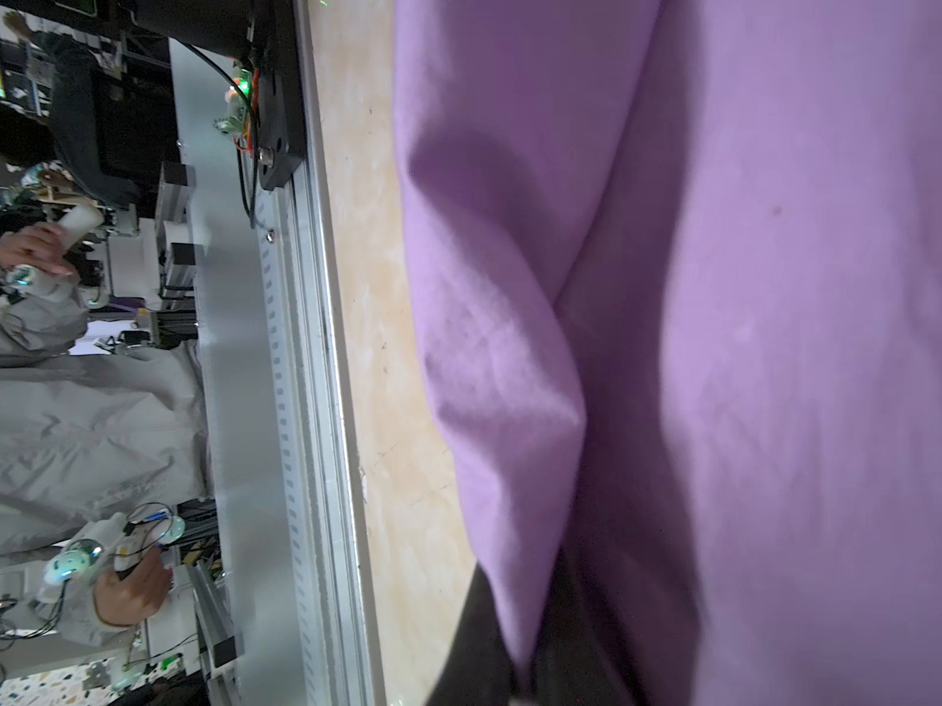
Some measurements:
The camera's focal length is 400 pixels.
Determine the left-right offset of the cloth at pixel column 743, row 212 from the fingertips. No need to be exact.
Answer: Right: 33 millimetres.
Operator here: in the gripper camera, should I jog up or down to aim at the cloth at pixel column 743, row 212?
Answer: Up.
I want to know how far the cloth at pixel column 743, row 212 is from the camera. No need to be exact.
Answer: 57 millimetres.
